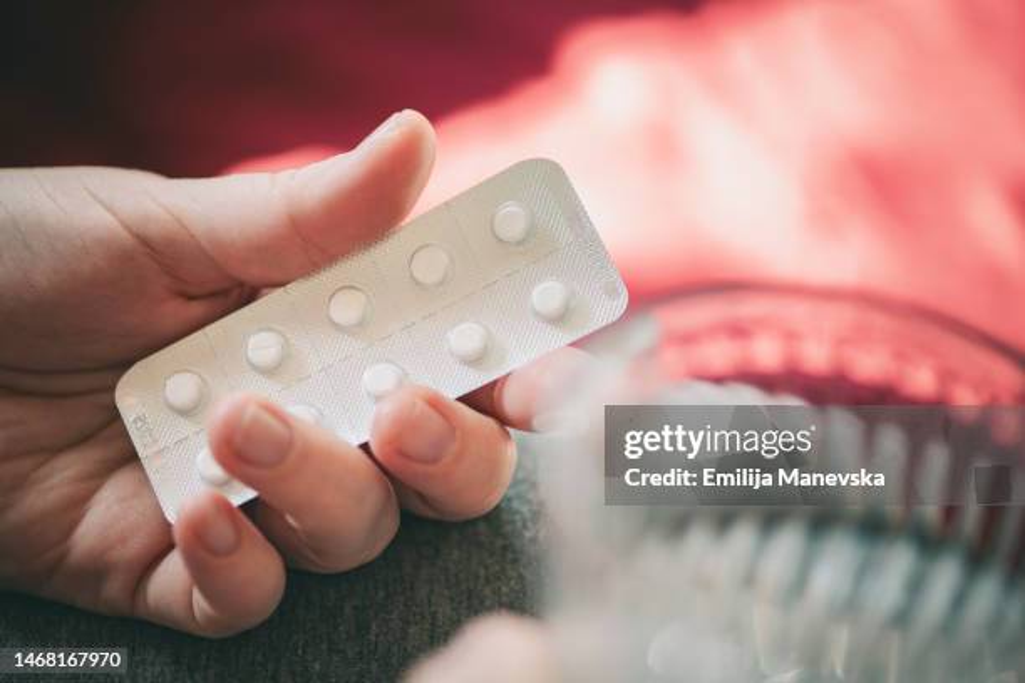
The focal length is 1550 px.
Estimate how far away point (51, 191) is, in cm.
30.5
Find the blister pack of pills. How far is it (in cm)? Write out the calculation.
Position in the image: (382, 325)
Edge pixels: (131, 436), (593, 235)
Span in pixels = √((593 − 131)² + (436 − 235)²) = 504 px
Physical span ≈ 9.2 cm
Distance = focal length × physical span / span in pixels = 1550 × 9.2 / 504 = 28.3 cm
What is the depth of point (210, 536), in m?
0.268
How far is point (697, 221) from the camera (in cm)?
37.0
